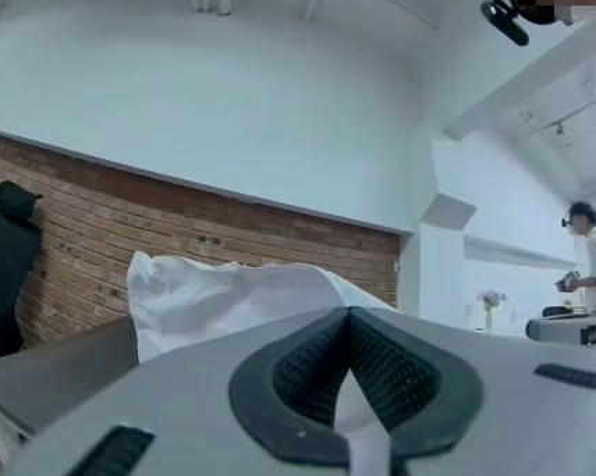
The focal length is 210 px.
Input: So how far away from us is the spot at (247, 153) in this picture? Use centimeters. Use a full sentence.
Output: Seen from the camera, the spot at (247, 153) lies at a depth of 102.2 centimeters.
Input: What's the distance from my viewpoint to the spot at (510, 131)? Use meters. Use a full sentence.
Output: The distance from the camera to the spot at (510, 131) is 1.567 meters.
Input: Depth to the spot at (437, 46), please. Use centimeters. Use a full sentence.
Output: The depth of the spot at (437, 46) is 108.2 centimeters.
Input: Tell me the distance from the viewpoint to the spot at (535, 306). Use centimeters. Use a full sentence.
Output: From where the picture was taken, the spot at (535, 306) is about 150.9 centimeters away.
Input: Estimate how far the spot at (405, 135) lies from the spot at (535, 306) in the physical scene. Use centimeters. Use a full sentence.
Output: The 3D distance between the spot at (535, 306) and the spot at (405, 135) comes to 266.8 centimeters.
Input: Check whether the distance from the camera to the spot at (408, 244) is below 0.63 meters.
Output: No
